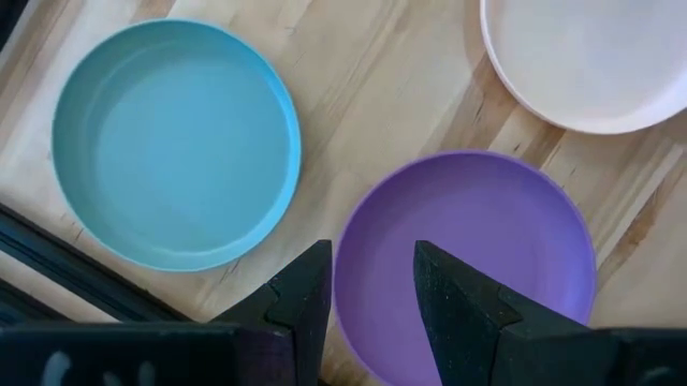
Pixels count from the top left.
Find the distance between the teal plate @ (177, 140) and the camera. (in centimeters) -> I'd say 27.2 centimeters.
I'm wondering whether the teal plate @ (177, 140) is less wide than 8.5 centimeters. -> no
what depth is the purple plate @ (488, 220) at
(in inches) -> 10.9 inches.
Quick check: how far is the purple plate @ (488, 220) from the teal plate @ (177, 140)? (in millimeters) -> It comes to 254 millimeters.
